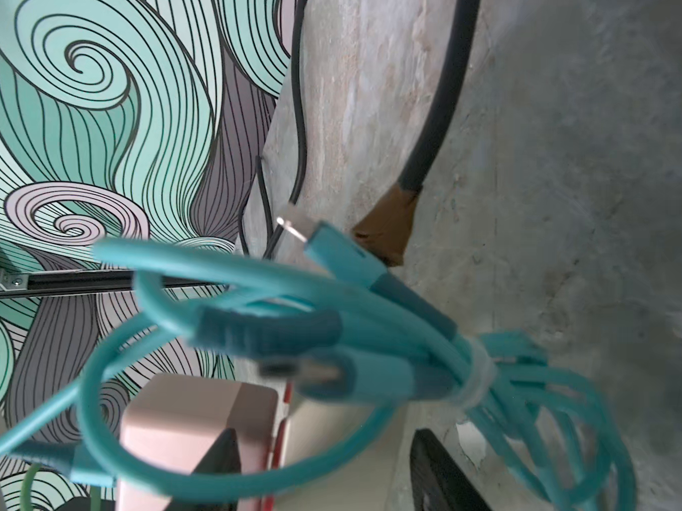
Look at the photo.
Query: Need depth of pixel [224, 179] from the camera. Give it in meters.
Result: approximately 0.504 m
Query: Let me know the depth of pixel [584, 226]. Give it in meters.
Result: approximately 0.105 m
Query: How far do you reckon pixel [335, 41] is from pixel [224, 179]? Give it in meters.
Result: approximately 0.316 m
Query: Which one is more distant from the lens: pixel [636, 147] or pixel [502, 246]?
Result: pixel [502, 246]
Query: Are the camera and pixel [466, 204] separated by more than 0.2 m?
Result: no
